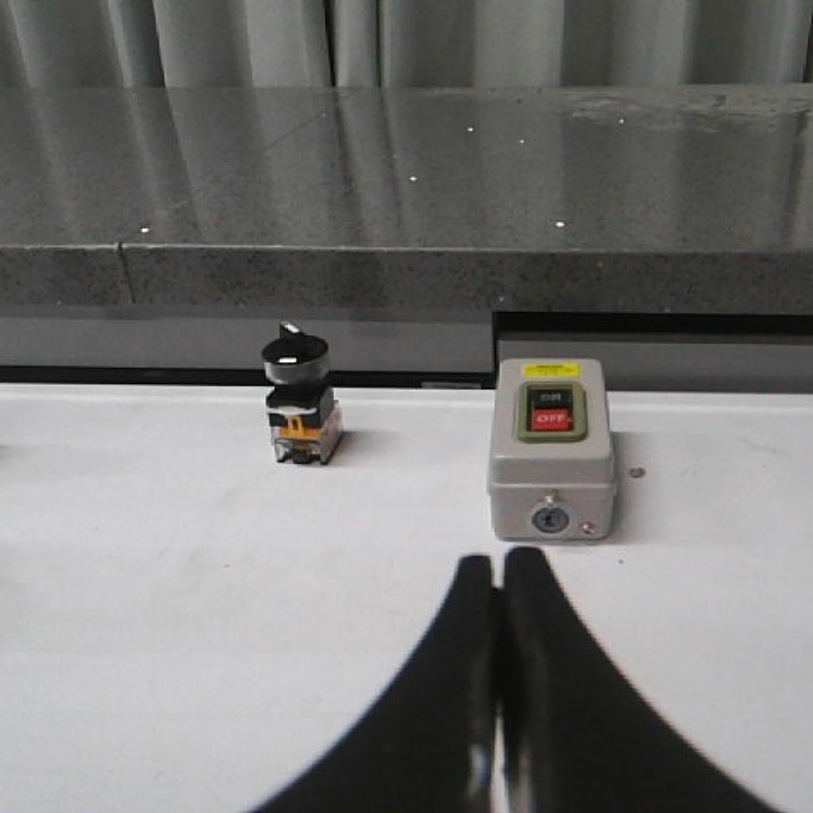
Q: depth from camera for the grey switch box at (551,483)
[1] 0.375 meters
[2] 1.049 meters
[3] 0.627 meters
A: 1
Q: What's the grey switch box at (551,483)'s width?
[1] 0.031 meters
[2] 0.055 meters
A: 2
